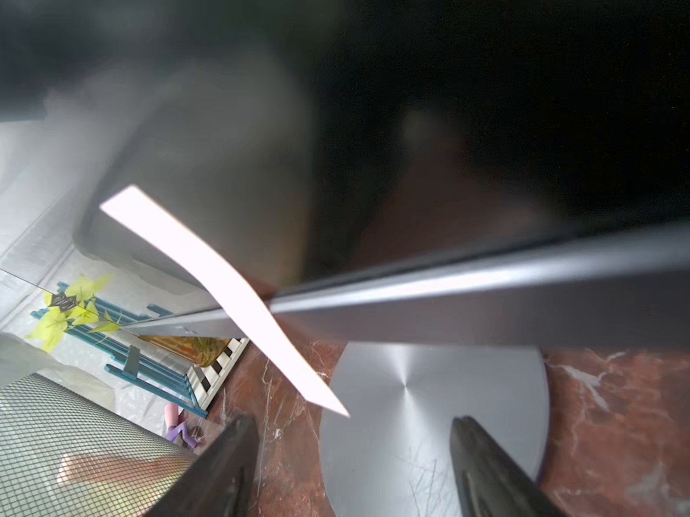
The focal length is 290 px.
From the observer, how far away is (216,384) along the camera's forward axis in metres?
0.52

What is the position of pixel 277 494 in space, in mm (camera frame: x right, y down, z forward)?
(-66, 216, 284)

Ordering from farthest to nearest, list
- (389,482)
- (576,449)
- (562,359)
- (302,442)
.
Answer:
(302,442) → (389,482) → (562,359) → (576,449)

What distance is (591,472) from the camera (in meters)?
0.14

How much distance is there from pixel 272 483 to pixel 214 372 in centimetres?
30.8

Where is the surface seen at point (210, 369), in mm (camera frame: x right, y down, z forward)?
(-262, 204, 574)

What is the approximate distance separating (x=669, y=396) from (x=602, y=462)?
0.04 metres

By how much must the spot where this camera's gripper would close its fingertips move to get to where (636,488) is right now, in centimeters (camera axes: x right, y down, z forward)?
(12.9, 4.5, 3.2)

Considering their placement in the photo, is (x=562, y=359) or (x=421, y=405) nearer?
(x=562, y=359)

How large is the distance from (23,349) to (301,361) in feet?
1.11

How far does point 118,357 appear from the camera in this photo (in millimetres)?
518

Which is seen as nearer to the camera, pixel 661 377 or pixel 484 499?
pixel 484 499

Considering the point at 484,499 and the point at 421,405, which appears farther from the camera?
the point at 421,405

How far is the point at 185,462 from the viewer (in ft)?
1.02

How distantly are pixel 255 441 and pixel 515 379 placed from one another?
0.516ft

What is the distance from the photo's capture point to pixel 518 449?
0.15 meters

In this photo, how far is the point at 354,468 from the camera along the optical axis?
0.738ft

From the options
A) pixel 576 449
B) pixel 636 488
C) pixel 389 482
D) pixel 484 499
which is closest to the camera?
pixel 484 499

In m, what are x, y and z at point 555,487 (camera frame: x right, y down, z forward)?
(0.109, 0.110, 0.146)

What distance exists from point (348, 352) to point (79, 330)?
474 mm

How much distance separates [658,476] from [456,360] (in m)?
0.11

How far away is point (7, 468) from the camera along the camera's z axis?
0.676 feet

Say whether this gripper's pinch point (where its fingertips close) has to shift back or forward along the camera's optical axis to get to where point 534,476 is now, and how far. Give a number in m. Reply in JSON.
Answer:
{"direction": "forward", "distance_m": 0.050}

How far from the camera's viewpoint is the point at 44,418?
23.9 cm

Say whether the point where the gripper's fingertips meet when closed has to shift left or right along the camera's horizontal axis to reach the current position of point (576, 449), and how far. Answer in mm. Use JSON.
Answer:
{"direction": "right", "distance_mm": 119}

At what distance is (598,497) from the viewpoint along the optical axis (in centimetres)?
13.4

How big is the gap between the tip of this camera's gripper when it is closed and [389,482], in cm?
14.2
